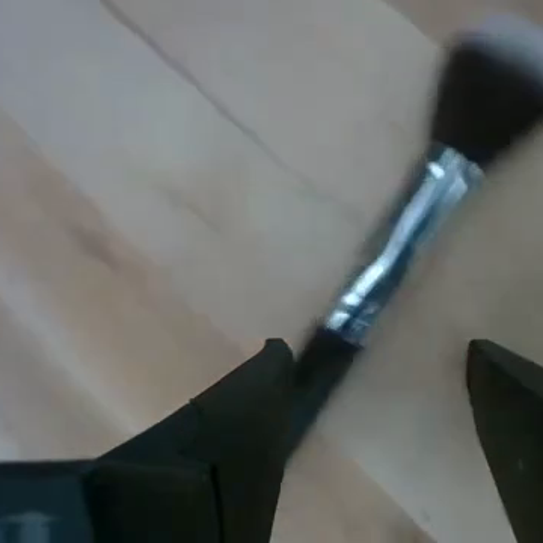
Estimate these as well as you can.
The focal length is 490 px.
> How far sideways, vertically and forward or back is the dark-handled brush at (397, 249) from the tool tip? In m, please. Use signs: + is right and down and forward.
[+0.002, -0.022, +0.015]
